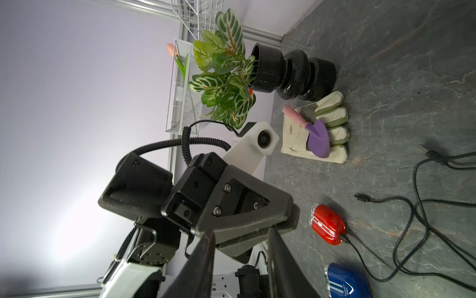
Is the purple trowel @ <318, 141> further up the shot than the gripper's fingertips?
Yes.
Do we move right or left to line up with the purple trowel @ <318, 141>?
The purple trowel @ <318, 141>? right.
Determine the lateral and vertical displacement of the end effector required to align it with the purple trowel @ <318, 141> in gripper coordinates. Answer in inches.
It's 7.0 in right and 3.0 in down.
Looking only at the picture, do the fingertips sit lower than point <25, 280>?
No.
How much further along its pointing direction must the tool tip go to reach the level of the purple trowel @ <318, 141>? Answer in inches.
Approximately 11.2 in.
